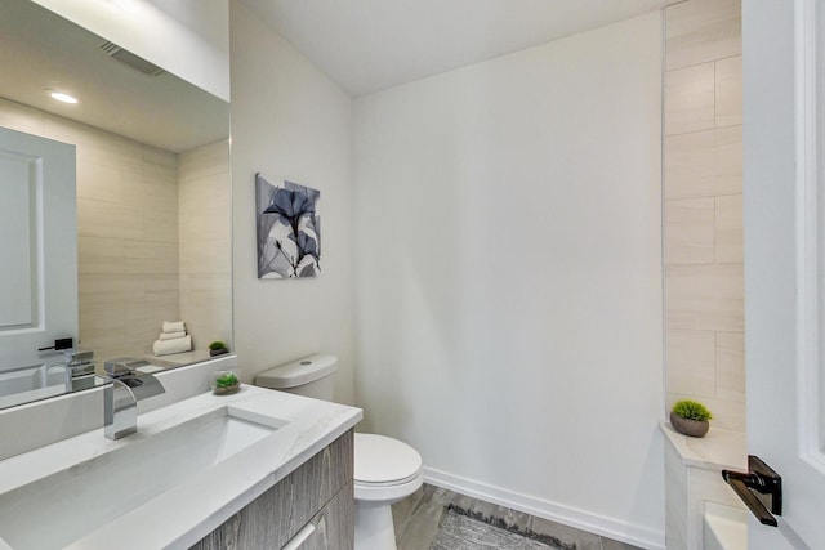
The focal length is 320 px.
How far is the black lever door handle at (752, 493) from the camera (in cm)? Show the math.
Edges: (725, 469), (775, 527)
True size ≈ 11.9 cm
Size in pixels = sqrt((775 - 725)^2 + (527 - 469)^2) = 77 px
Depth = focal length * true size / size in pixels = 320 * 11.9 / 77 = 49.5 cm
